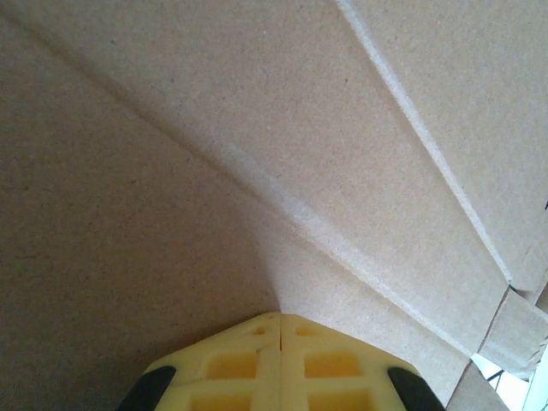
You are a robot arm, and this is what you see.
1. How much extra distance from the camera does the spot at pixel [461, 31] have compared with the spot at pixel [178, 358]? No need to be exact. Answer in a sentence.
The depth of the spot at pixel [461, 31] exceeds that of the spot at pixel [178, 358] by 0.05 m.
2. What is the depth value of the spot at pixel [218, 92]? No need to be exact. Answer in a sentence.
The camera is separated from the spot at pixel [218, 92] by 0.07 m.
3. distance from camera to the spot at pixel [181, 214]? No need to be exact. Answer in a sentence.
In camera coordinates, the spot at pixel [181, 214] has a depth of 0.07 m.
